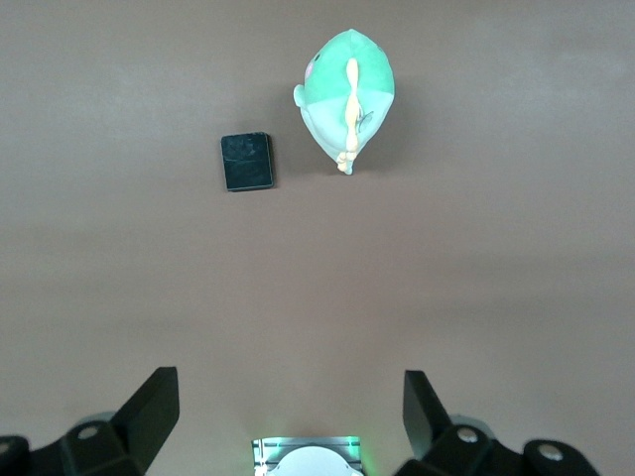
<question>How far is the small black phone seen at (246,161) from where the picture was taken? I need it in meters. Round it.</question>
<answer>0.59 meters</answer>
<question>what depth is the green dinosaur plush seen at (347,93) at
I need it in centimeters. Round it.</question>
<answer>40 centimeters</answer>
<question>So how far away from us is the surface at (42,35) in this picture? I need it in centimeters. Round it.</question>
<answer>57 centimeters</answer>
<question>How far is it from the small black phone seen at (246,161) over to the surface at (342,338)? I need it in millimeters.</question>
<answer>335 millimeters</answer>
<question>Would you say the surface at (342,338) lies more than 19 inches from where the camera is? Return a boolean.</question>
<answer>true</answer>
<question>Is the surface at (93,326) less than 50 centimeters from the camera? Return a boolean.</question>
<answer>false</answer>
